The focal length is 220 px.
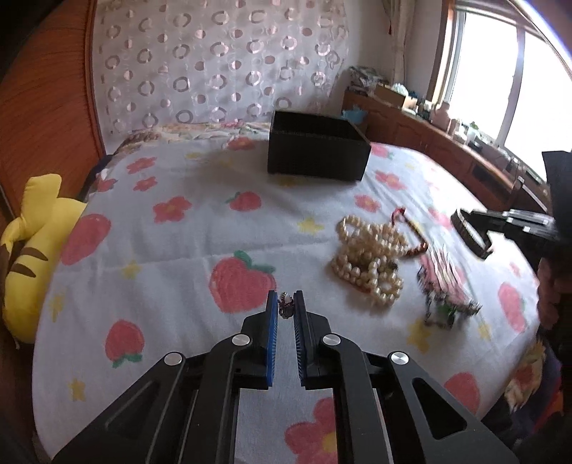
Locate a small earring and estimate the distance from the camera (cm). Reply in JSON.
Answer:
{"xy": [285, 308], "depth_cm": 11.6}

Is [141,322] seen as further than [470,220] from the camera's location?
No

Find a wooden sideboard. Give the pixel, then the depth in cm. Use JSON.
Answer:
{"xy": [447, 154], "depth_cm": 106.2}

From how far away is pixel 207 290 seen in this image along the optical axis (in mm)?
148

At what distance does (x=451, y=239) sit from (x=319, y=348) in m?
0.25

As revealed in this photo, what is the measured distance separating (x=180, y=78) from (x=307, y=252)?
2.02 meters

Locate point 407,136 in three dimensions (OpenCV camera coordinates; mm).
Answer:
(926, -812, 1338)

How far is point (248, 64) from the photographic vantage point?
4.671ft

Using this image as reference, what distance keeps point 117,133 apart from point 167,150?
1939 millimetres

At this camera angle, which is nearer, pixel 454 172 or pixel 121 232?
pixel 121 232

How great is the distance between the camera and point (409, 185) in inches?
12.01

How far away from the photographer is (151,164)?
273 millimetres

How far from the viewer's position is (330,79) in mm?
1686

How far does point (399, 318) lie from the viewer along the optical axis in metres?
0.15

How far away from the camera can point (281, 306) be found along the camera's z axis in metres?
0.12

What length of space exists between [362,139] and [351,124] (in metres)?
0.07

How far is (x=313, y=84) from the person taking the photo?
169.1 centimetres

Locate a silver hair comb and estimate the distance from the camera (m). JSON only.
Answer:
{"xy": [445, 303], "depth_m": 0.156}

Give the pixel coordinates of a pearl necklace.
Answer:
(370, 257)

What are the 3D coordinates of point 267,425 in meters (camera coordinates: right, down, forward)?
(-0.010, 0.101, 0.090)

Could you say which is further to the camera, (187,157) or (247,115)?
(247,115)

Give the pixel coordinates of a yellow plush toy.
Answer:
(32, 246)
